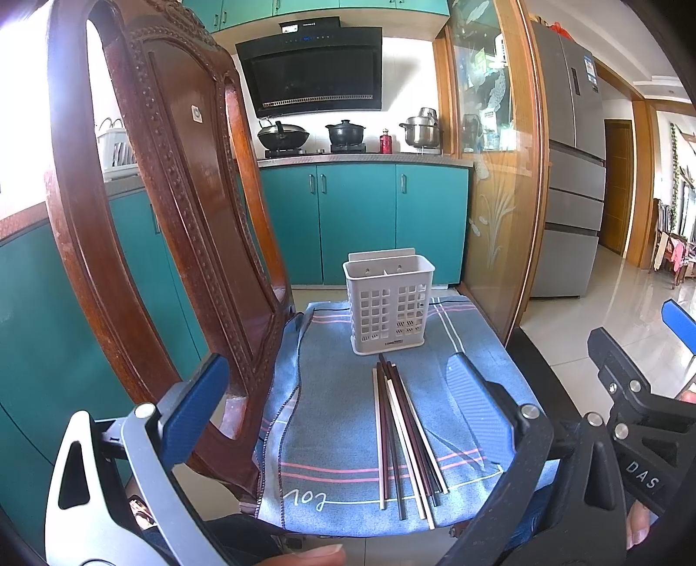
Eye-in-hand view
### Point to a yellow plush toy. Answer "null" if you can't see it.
null

### At what distance from the camera does the white perforated utensil holder appear? Answer "null" if you can't see it.
16.6 inches

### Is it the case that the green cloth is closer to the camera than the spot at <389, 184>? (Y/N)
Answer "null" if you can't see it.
null

